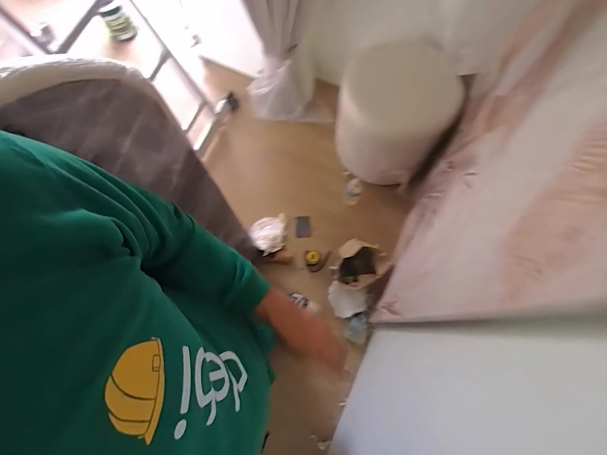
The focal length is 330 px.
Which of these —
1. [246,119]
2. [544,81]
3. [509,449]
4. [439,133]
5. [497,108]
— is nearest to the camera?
[509,449]

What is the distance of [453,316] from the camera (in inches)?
23.99

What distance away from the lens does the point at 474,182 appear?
792 millimetres

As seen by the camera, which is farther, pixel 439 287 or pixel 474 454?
pixel 439 287

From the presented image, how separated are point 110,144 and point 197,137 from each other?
124.8 centimetres

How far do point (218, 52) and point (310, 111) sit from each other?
0.629 m

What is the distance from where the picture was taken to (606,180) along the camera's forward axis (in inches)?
13.57

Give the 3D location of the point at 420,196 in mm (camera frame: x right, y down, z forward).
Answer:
(480, -127, 1374)

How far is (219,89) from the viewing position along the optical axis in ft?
6.177

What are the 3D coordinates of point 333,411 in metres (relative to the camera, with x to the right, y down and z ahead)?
(0.117, 0.722, 1.314)

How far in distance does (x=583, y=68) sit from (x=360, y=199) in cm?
108.8

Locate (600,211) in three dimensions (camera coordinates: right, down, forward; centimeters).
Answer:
(30.1, -1.6, 33.8)

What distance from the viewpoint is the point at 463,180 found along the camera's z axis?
34.80 inches

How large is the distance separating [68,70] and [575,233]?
580mm

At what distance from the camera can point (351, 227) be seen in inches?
63.12

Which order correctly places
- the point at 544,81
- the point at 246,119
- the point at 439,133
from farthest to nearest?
the point at 246,119 > the point at 439,133 > the point at 544,81

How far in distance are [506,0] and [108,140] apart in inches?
26.76

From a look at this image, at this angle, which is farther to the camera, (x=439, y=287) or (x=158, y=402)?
(x=439, y=287)

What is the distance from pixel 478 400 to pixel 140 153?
2.618 feet

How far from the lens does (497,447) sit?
578mm

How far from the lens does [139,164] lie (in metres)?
0.545

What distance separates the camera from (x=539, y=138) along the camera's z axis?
53.7 centimetres

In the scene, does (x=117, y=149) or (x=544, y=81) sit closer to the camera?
(x=117, y=149)
